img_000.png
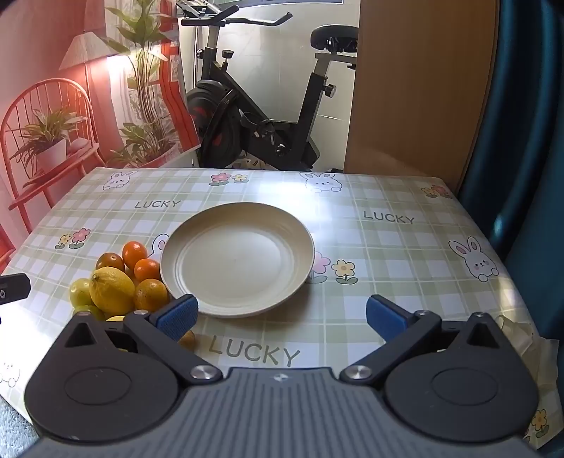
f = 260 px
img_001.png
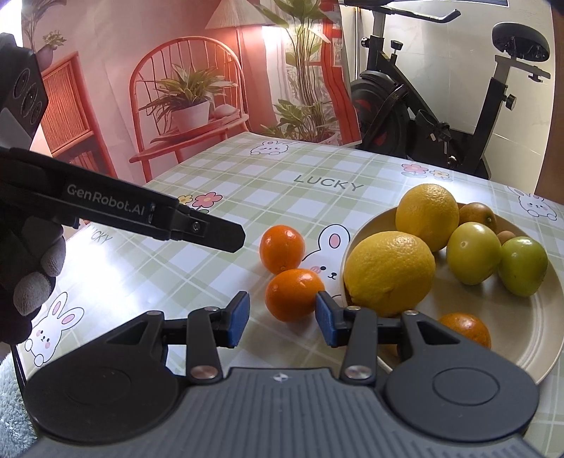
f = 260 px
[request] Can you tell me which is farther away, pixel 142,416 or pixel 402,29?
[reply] Pixel 402,29.
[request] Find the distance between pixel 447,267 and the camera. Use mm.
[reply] 184 millimeters.
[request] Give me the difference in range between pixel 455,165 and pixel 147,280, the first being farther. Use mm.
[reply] 571 millimeters.
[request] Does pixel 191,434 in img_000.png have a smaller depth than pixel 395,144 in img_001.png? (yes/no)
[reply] Yes.
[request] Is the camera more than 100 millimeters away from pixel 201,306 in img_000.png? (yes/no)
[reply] Yes.
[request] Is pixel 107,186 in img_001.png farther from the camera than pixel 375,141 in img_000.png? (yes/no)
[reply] No.
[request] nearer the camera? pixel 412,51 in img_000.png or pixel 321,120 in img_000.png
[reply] Pixel 412,51 in img_000.png.
